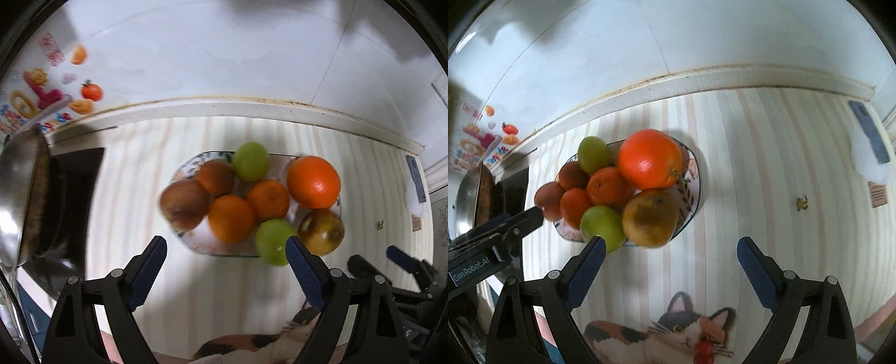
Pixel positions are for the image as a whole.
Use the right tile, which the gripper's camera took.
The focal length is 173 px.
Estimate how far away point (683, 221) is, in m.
0.204
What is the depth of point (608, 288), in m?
0.232
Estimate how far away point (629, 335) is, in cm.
20.1
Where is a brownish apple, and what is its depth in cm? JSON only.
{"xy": [650, 219], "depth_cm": 16.1}
